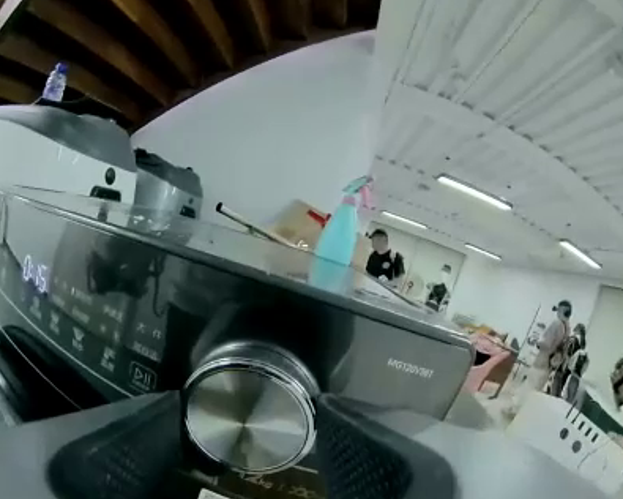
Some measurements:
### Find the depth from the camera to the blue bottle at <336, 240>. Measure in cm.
52.0 cm

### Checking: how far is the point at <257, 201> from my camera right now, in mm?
1580 mm

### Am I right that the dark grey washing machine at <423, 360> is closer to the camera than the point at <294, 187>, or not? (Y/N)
Y

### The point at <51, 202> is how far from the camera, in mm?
102 mm

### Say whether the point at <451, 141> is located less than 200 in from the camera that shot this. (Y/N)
Y

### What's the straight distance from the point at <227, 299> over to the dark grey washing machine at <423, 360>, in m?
0.097 m

